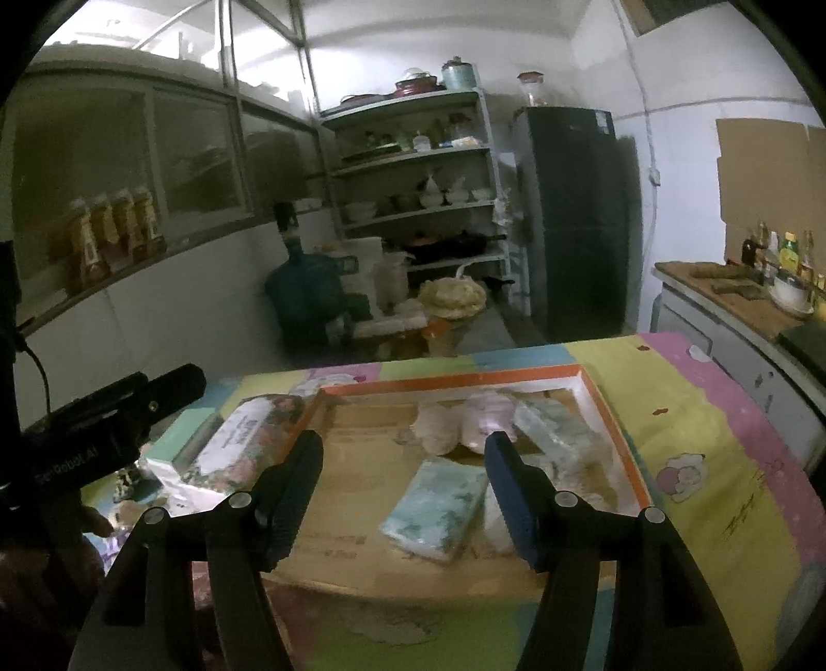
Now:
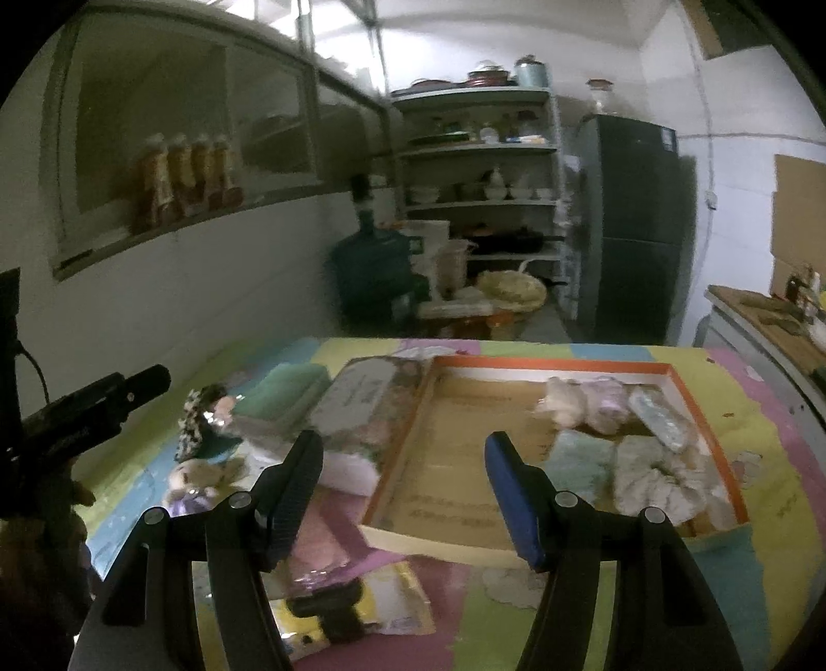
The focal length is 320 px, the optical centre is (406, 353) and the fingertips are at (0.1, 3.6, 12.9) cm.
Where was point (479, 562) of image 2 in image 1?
[342, 592]
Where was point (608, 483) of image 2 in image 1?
[472, 516]
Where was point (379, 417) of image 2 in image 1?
[247, 456]
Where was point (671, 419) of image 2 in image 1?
[563, 434]
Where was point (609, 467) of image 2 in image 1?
[475, 498]
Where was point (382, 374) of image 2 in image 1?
[259, 414]
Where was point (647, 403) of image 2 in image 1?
[532, 419]
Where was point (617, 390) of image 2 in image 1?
[502, 406]
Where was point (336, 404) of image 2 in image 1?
[218, 446]
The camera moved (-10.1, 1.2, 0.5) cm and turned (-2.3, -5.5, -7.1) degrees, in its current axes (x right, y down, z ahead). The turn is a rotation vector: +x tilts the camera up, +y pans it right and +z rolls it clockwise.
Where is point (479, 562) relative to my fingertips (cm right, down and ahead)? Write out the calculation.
Same point in image 1: (342, 592)
Lens distortion: too large to triangulate
Depth: about 17.5 cm
Right of the camera: about 4.9 cm
Down from the camera: about 13.9 cm
From the fingertips = (right, down, depth) - fingertips = (4.9, 13.9, 17.5) - (0.1, 3.6, 12.9) = (4.8, 10.3, 4.6) cm
Would closing now pinch that exact spot? no
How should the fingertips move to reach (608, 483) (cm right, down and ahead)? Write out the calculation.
Same point in image 1: (472, 516)
Lens distortion: too large to triangulate
Depth: about 19.6 cm
Right of the camera: about 15.7 cm
Down from the camera: about 10.1 cm
From the fingertips = (right, down, depth) - fingertips = (15.7, 10.1, 19.6) - (0.1, 3.6, 12.9) = (15.6, 6.5, 6.7) cm
Would closing now pinch that exact spot? no
